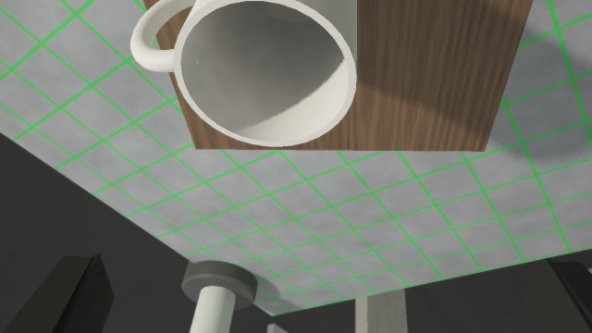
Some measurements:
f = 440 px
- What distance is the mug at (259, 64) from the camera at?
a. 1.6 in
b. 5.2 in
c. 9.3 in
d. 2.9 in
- c
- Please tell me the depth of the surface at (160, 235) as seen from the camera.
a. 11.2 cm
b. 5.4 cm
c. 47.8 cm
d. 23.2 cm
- c
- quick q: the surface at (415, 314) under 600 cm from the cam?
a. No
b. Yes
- b
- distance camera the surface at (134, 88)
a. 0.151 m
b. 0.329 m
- b
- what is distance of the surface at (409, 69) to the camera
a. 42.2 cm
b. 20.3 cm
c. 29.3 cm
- c
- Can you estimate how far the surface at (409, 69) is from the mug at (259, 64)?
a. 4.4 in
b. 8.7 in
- a
